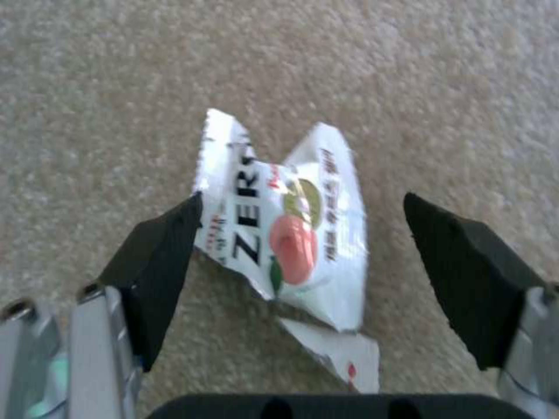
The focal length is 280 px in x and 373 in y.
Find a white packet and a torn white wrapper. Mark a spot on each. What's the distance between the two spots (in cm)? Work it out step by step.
White packet: at (300, 207), depth ≈ 11.4 cm
Torn white wrapper: at (350, 355), depth ≈ 11.7 cm
Difference in the image plane ≈ 5.1 cm
Depth difference = 11.7 − 11.4 = 0.3 cm
Distance = √(difference in the image plane² + depth difference²) = √(5.1² + 0.3²) = 5.1 cm
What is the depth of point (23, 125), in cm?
15.3
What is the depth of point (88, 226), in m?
0.140
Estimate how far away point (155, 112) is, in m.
0.153
